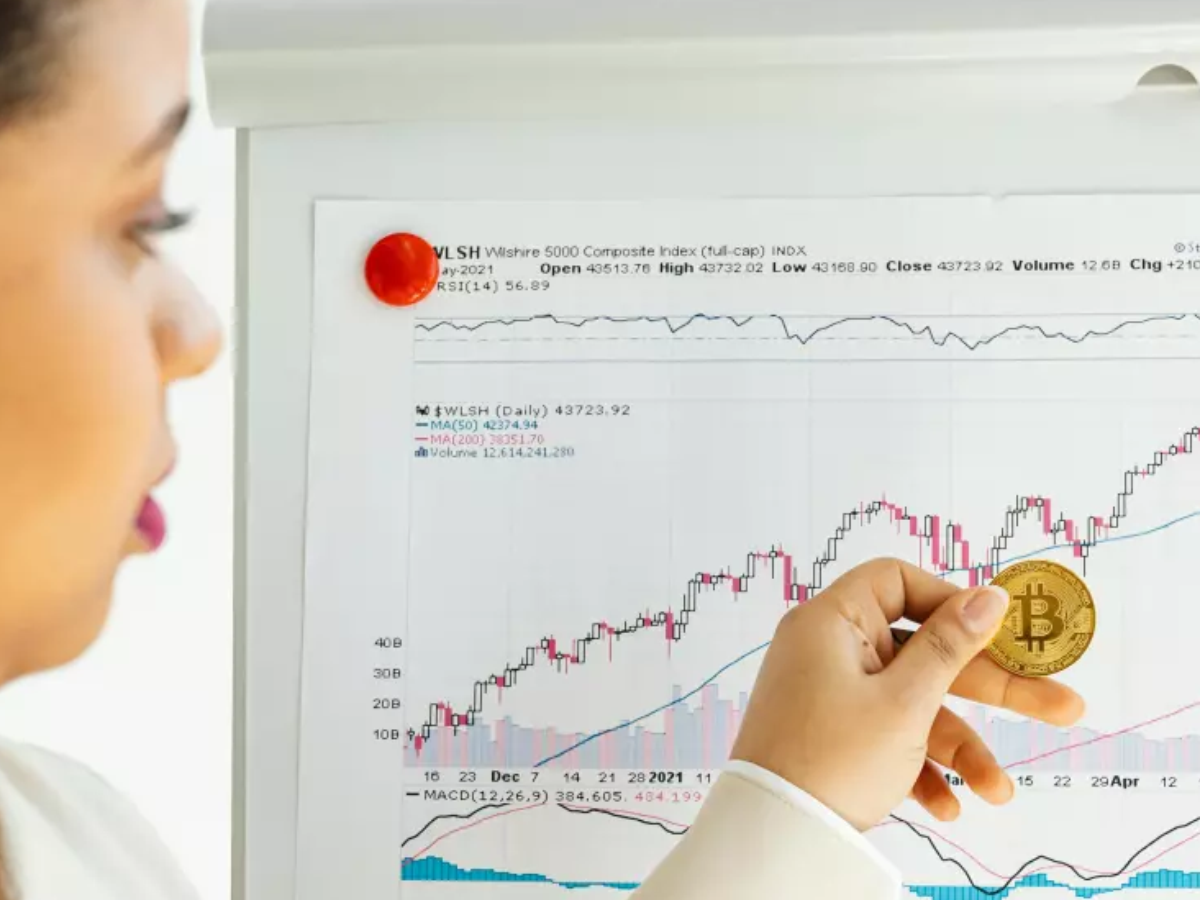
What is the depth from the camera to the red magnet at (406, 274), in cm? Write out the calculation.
Edges: (363, 269), (440, 269)
True size parallel to the image plane ≈ 3.6 cm
Size in the image = 440 − 363 = 77 px
Focal length ≈ 1530 px
Depth = focal length × true size / size in the image = 1530 × 3.6 / 77 = 71.5 cm
